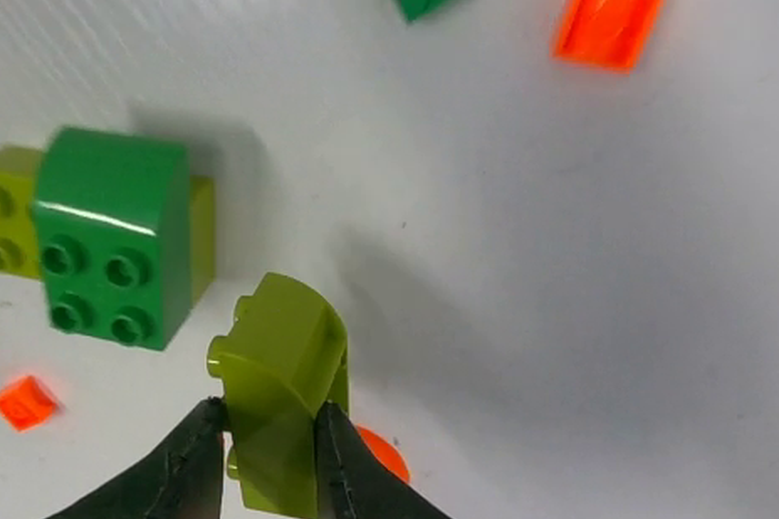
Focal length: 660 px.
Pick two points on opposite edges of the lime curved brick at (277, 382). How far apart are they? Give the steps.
Real span ≈ 5.6 cm
Edge pixels: (277, 274), (277, 513)
Span in the image = 513 − 274 = 239 px
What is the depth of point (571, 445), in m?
0.194
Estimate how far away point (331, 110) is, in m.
0.156
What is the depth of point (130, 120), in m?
0.171
